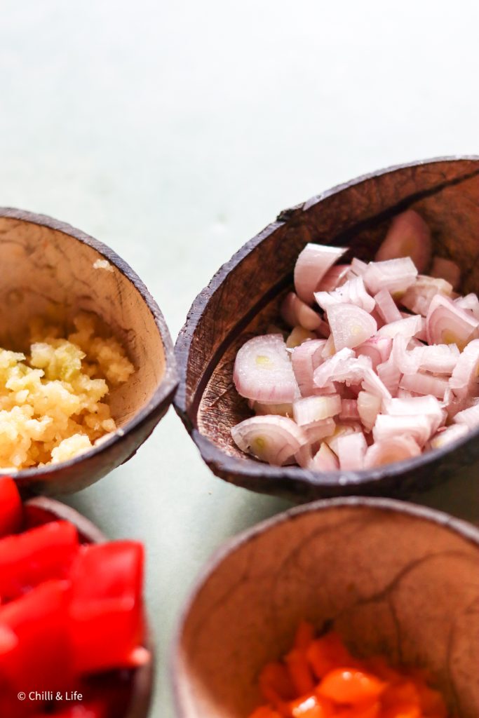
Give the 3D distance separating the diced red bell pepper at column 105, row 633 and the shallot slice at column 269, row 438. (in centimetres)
8.9

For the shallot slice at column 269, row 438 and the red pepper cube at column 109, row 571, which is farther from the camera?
shallot slice

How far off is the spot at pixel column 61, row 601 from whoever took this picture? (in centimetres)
29.8

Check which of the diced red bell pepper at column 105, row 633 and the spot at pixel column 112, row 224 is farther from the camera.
spot at pixel column 112, row 224

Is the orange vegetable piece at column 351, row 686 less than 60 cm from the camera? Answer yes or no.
Yes.

